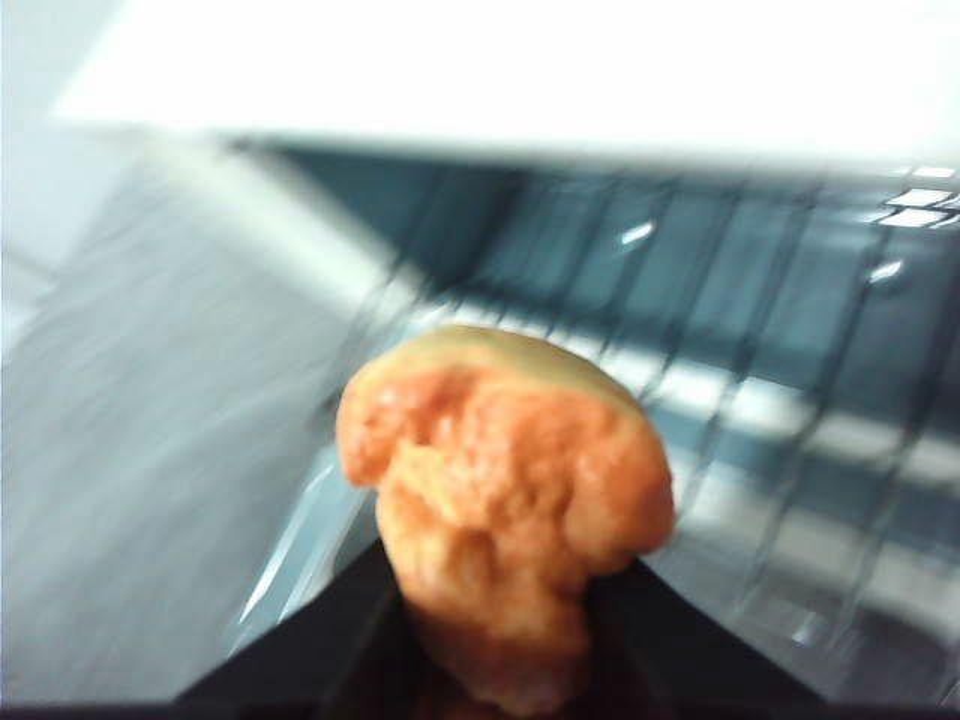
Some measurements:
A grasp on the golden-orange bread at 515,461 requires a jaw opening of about 4cm.
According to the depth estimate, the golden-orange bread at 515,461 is 8cm from the camera.
